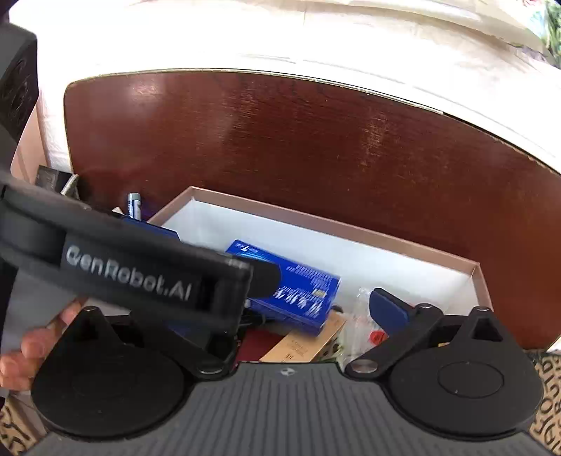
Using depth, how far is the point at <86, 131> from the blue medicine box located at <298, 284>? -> 14.9 inches or so.
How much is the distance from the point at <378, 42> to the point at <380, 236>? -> 7.3 inches
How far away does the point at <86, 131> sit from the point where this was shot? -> It's 11.4 inches away.
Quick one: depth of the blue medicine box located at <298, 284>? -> Its depth is about 9.5 inches.
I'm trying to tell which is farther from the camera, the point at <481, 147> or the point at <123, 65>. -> The farther one is the point at <123, 65>.
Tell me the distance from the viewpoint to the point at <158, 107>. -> 9.6 inches.
